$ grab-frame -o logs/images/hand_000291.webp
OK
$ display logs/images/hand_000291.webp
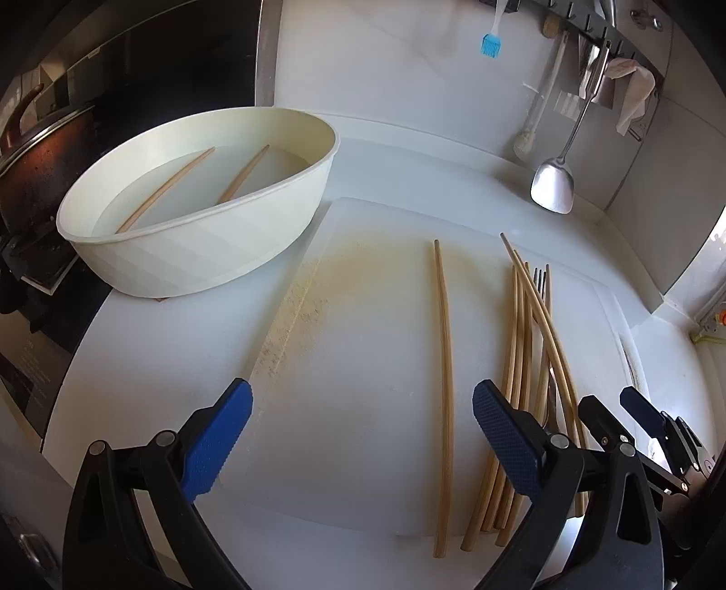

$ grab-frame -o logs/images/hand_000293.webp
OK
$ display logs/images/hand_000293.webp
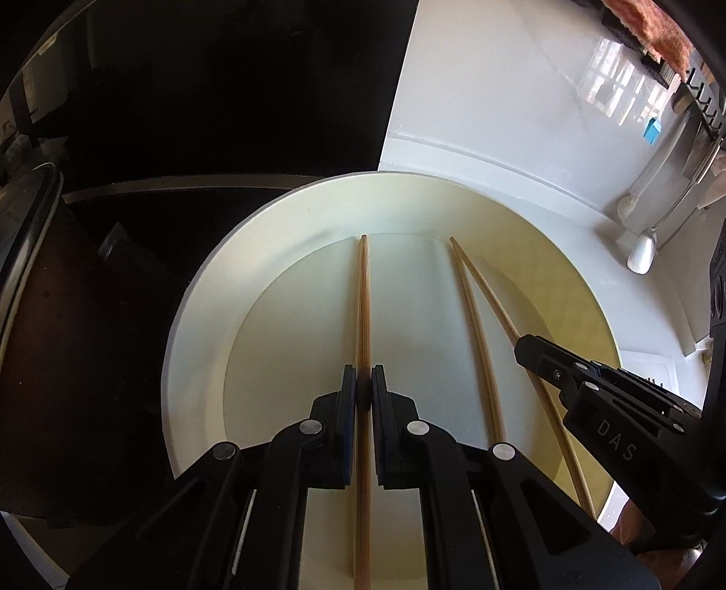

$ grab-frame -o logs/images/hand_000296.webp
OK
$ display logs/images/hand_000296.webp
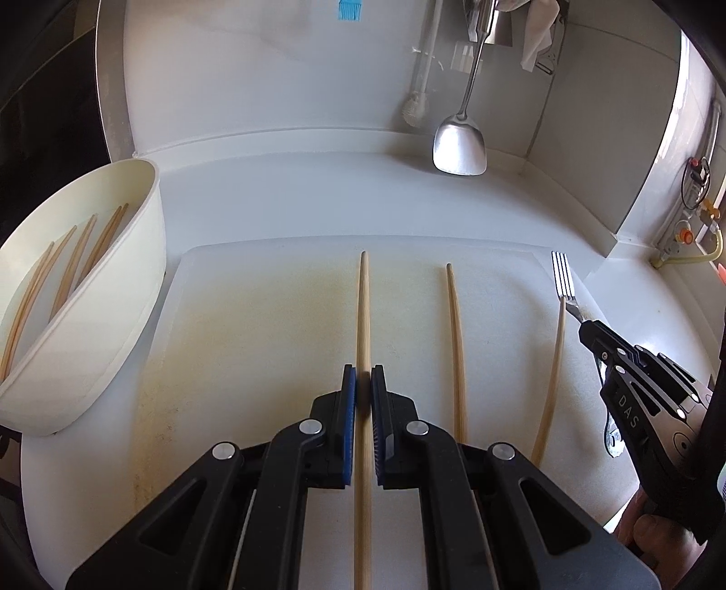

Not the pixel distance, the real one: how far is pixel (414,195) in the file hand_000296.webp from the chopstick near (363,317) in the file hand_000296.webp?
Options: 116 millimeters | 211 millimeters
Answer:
211 millimeters
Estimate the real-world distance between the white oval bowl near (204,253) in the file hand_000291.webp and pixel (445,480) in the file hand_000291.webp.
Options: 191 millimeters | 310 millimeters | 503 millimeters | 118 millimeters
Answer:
191 millimeters
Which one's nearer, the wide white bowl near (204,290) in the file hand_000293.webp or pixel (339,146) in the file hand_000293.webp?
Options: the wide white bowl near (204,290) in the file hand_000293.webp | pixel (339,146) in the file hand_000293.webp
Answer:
the wide white bowl near (204,290) in the file hand_000293.webp
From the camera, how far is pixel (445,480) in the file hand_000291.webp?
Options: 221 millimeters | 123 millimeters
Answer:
123 millimeters
